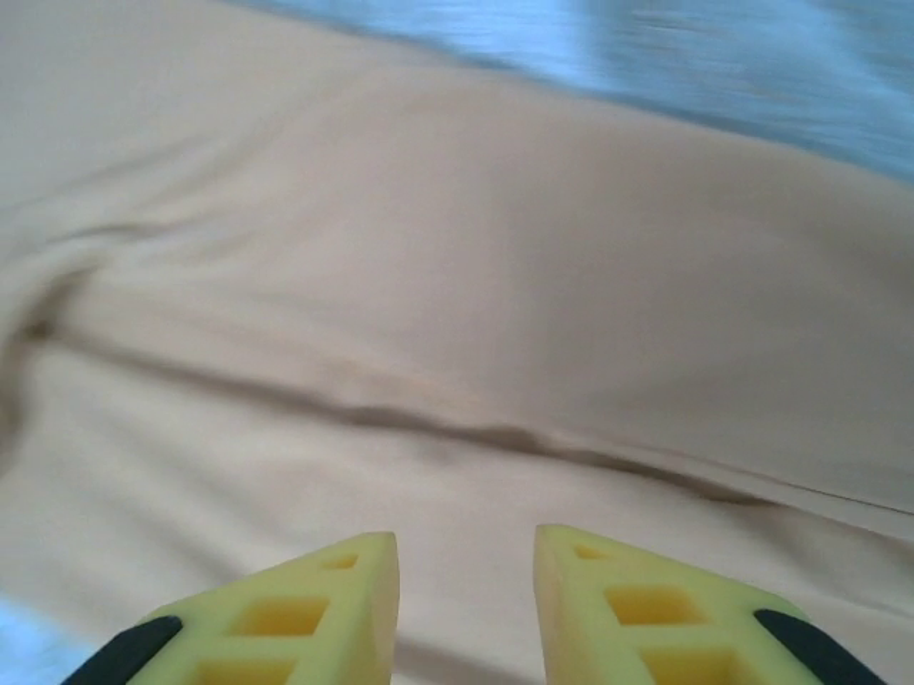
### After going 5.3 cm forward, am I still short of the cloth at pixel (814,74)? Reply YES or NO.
YES

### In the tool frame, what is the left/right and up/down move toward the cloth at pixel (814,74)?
right by 9.7 cm / up by 7.4 cm

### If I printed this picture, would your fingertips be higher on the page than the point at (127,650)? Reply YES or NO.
YES

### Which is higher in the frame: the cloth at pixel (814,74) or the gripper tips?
the cloth at pixel (814,74)

